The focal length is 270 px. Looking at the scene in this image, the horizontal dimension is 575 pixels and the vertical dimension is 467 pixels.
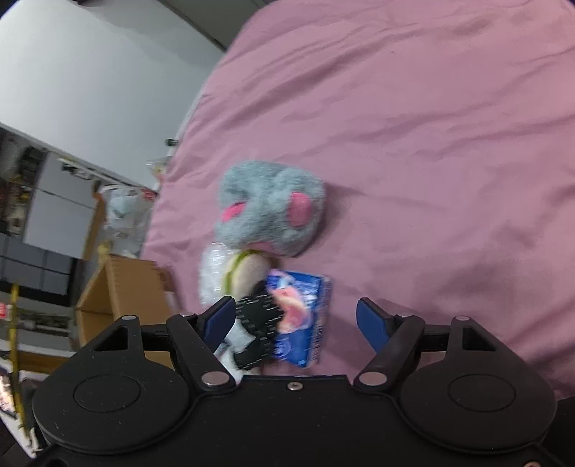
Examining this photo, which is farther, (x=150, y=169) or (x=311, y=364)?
(x=150, y=169)

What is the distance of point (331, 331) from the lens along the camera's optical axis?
18.8cm

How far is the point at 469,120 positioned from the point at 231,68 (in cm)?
36.8

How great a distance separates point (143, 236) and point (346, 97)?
1.33 meters

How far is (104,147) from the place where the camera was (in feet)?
3.13

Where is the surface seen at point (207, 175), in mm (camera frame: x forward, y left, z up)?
(328, 112, 80)

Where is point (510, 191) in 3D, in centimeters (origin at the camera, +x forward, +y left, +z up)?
(13.0, -13.9, 2.9)

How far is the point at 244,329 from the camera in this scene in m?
0.19

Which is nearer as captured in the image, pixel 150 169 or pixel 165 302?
pixel 165 302

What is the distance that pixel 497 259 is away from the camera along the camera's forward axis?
130 millimetres

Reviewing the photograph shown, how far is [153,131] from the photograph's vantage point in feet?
3.71

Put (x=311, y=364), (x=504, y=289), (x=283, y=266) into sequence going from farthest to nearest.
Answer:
(x=283, y=266)
(x=311, y=364)
(x=504, y=289)

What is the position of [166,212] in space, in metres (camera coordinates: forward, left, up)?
(0.367, 0.192, 0.037)

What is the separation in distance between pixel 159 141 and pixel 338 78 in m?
1.22

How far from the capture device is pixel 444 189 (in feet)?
0.53

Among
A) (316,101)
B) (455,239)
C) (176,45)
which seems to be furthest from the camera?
(176,45)

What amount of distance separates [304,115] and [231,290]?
0.19 m

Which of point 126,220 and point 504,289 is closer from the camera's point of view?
point 504,289

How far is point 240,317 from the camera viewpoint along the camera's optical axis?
0.19 metres

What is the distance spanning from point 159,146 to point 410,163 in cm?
132.9

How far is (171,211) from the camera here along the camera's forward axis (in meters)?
0.36

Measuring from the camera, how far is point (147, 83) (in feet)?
3.31

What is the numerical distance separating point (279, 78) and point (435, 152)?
0.710 ft
